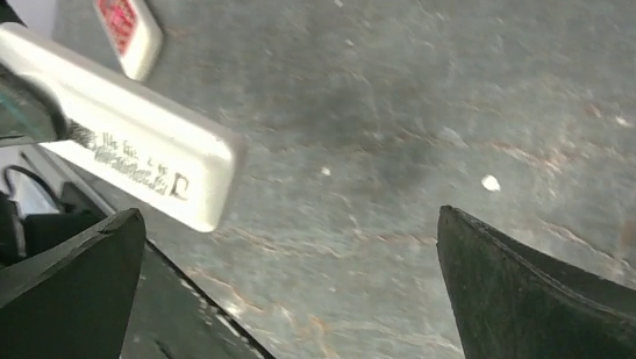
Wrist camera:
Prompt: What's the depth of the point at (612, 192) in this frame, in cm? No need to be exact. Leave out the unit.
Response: 19

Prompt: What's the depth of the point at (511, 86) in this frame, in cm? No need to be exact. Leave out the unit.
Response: 22

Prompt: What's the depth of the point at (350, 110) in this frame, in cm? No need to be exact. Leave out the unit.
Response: 28

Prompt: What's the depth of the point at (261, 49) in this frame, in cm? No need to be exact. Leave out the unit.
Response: 33

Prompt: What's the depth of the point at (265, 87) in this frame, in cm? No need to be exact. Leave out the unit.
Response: 33

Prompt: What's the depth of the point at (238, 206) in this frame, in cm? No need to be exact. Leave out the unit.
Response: 35

